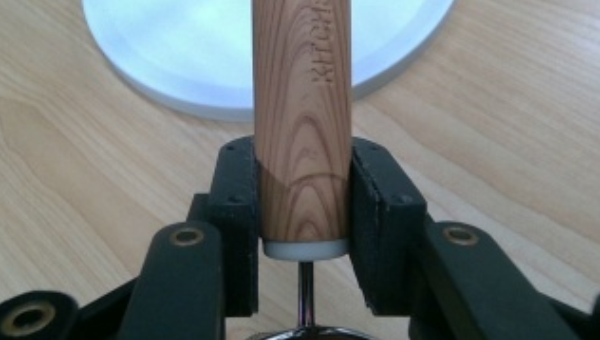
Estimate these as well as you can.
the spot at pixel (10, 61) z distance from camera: 21.7 cm
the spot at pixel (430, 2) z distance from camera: 19.7 cm
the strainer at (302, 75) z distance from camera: 9.1 cm
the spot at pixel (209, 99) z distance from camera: 18.6 cm
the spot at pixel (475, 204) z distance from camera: 17.1 cm
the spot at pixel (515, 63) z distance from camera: 19.5 cm
